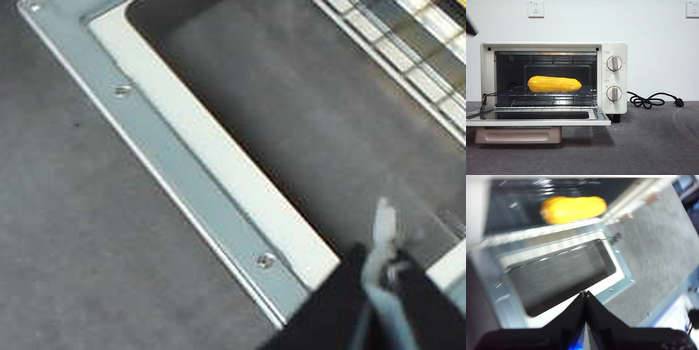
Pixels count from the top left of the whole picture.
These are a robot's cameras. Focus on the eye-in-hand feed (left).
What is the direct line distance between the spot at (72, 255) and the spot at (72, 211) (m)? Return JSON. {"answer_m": 0.025}
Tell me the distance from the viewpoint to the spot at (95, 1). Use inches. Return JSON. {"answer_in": 18.1}
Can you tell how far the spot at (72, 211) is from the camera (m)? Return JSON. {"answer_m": 0.448}
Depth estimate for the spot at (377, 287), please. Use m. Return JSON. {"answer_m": 0.110}
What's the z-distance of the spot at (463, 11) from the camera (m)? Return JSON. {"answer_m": 0.419}
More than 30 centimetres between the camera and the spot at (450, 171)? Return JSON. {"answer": true}
